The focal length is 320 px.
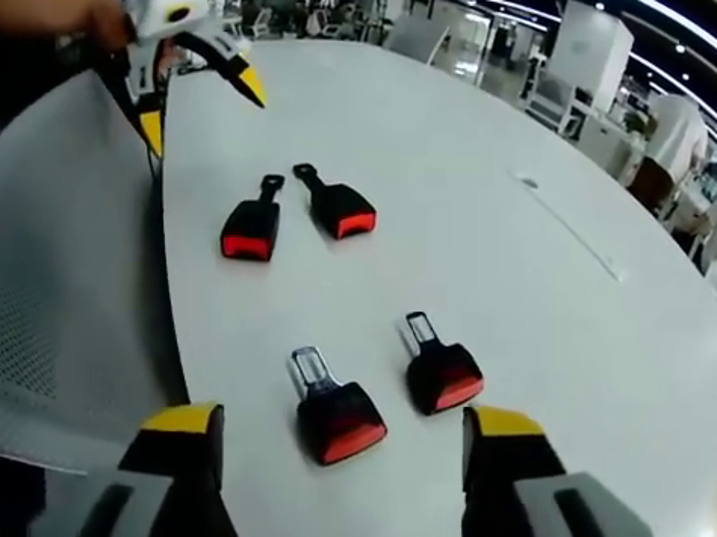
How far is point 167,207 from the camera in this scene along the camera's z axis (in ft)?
1.096

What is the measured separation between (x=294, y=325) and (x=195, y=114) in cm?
53.0

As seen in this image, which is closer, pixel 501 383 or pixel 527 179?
pixel 501 383

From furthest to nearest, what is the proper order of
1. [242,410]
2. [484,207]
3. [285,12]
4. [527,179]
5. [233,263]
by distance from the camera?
1. [285,12]
2. [527,179]
3. [484,207]
4. [233,263]
5. [242,410]

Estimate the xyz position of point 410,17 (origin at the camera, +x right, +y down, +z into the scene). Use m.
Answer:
(0.364, -1.532, 1.506)

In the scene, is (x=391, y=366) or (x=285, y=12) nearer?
(x=391, y=366)

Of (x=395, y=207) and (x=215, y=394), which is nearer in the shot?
(x=215, y=394)

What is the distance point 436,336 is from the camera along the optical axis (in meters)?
0.268

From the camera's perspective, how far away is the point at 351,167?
45.3 cm

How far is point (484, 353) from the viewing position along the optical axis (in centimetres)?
27.4

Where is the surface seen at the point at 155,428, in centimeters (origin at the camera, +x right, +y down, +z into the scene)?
(-6.4, 5.2, 7.8)

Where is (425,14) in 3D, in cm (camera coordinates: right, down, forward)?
(117.3, -396.7, 379.2)

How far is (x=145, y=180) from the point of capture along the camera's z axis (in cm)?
35.6

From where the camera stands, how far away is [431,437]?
0.214m

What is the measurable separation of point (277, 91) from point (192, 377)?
692 millimetres

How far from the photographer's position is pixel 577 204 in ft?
1.789

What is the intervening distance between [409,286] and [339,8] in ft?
17.807

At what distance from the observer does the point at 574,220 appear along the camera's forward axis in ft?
1.623

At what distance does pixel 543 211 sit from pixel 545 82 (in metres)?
2.763

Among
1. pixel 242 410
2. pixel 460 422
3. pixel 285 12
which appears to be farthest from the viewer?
pixel 285 12

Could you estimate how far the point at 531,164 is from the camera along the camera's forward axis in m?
0.630

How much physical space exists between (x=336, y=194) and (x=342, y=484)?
0.285 metres

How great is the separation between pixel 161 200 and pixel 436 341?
0.395m
